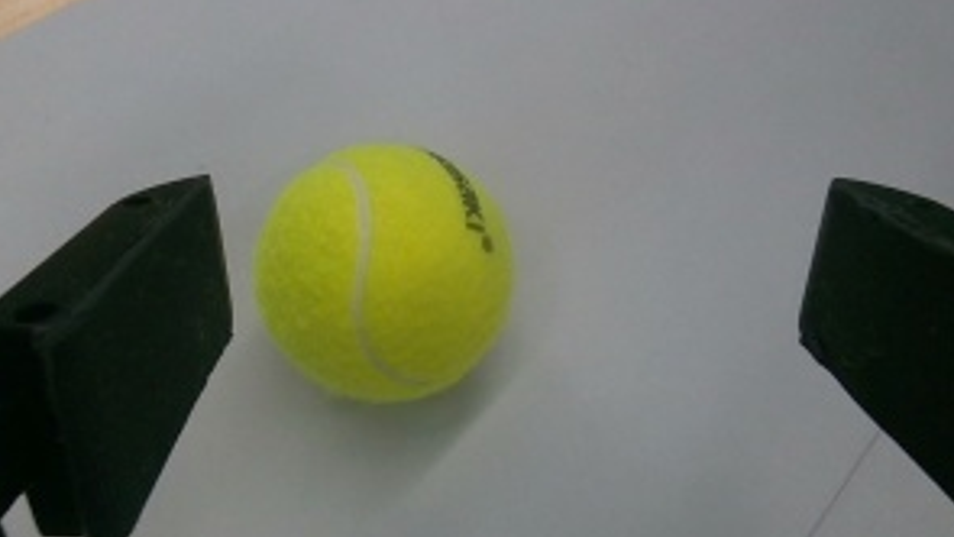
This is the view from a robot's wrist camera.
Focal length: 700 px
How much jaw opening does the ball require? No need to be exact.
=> About 60mm across.
